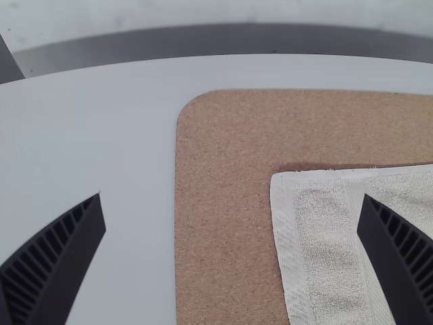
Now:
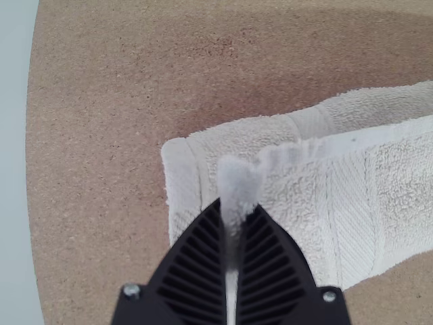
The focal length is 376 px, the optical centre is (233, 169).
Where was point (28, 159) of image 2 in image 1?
[178, 283]
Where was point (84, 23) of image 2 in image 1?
[224, 174]
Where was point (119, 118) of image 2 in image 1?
[260, 262]
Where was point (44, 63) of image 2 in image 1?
[190, 204]
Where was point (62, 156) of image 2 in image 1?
[211, 285]
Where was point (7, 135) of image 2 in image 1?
[154, 259]
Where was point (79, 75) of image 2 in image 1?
[224, 222]
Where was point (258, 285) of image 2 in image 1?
on the gripper
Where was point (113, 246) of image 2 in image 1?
out of view
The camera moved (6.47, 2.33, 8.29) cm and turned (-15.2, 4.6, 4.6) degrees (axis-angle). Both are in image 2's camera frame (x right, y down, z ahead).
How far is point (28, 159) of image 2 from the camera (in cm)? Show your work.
Match in image 1: (178, 283)
Lens distortion: too large to triangulate
Depth ≈ 19.4 cm
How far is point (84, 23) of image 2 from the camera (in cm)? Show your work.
Match in image 1: (224, 174)
Lens distortion: too large to triangulate
Depth ≈ 21.4 cm
